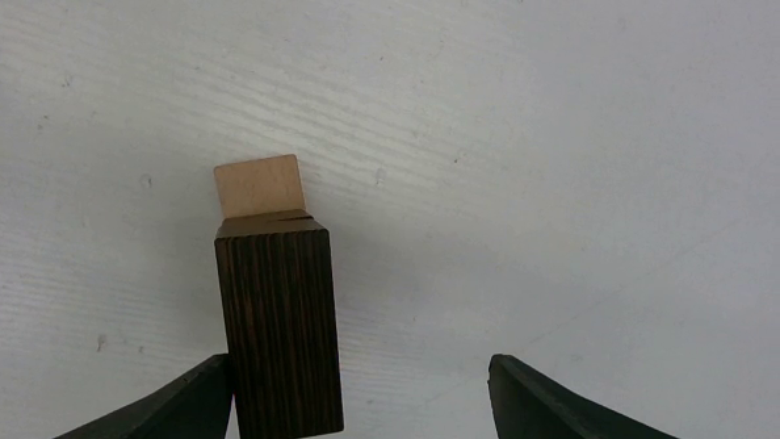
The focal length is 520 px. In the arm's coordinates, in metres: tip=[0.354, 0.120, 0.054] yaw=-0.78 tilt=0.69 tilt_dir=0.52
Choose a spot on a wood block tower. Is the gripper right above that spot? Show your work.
Wood block tower: pixel (284, 330)
Where the gripper would land: (331, 301)
Error right in the image ≈ -0.023 m
Error up in the image ≈ 0.009 m (measured parallel to the ground, though from here the point appears below the landing spot)
Image right, in the arm's axes = (cos(yaw), sin(yaw)) = (cos(-0.78), sin(-0.78)) = (0.711, -0.703)
Image up, in the arm's axes = (-sin(yaw), cos(yaw)) = (0.703, 0.711)
Move = error right · image right + error up · image up = -0.023 · (0.711, -0.703) + 0.009 · (0.703, 0.711) = (-0.010, 0.023) m
Target = tip + move = (0.354, 0.120) + (-0.010, 0.023) = (0.344, 0.143) m
Distance to move = √((-0.010)² + 0.023²) = 0.025 m
Lined up (within 0.02 m)? 0.025 ≥ 0.02, so no
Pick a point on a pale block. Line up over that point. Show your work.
Pale block: pixel (258, 185)
Where the gripper would land: (331, 301)
Error right in the image ≈ -0.028 m
Error up in the image ≈ 0.047 m
Image right, in the arm's axes = (cos(yaw), sin(yaw)) = (cos(-0.78), sin(-0.78)) = (0.711, -0.703)
Image up, in the arm's axes = (-sin(yaw), cos(yaw)) = (0.703, 0.711)
Move = error right · image right + error up · image up = -0.028 · (0.711, -0.703) + 0.047 · (0.703, 0.711) = (0.013, 0.053) m
Target = tip + move = (0.354, 0.120) + (0.013, 0.053) = (0.367, 0.173) m
Distance to move = √(0.013² + 0.053²) = 0.055 m
Lined up already (within 0.02 m)? 0.055 ≥ 0.02, so no
